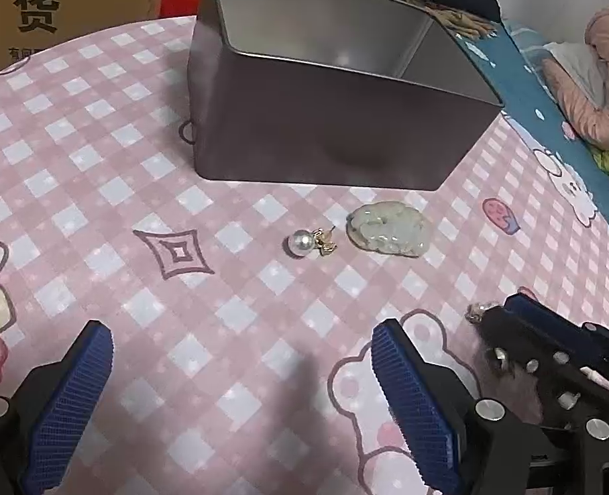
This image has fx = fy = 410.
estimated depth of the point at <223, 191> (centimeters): 18.2
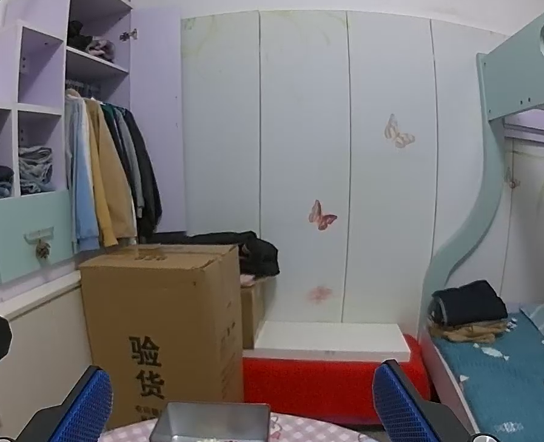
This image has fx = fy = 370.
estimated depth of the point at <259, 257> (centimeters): 148.2
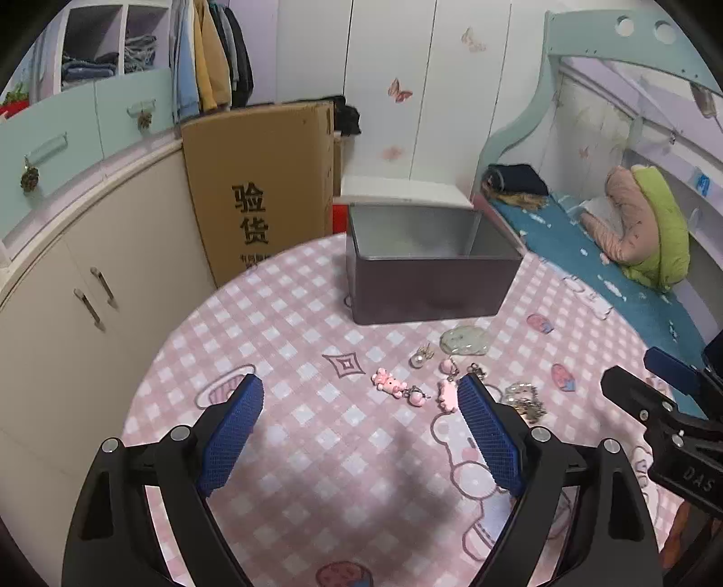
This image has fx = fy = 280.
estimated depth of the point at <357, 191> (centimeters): 123.3
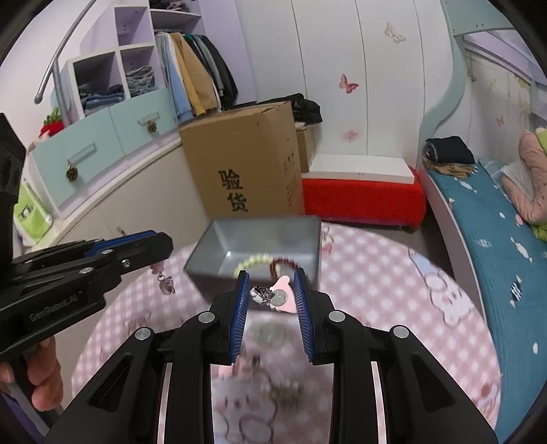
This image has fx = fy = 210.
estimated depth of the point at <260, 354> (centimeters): 19.2
